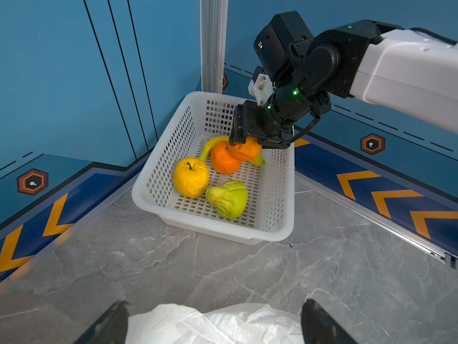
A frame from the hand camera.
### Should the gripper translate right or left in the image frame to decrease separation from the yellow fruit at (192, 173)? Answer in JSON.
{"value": "left"}

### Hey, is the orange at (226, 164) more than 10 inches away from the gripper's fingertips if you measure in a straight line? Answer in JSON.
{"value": true}

